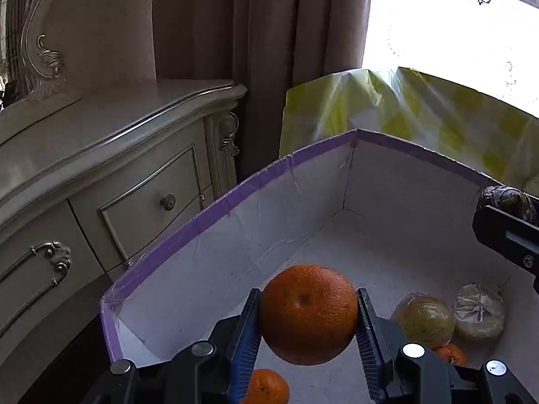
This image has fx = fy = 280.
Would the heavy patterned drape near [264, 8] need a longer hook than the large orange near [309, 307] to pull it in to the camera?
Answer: yes
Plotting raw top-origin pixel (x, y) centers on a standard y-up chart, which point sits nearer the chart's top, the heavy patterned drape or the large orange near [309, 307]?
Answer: the large orange
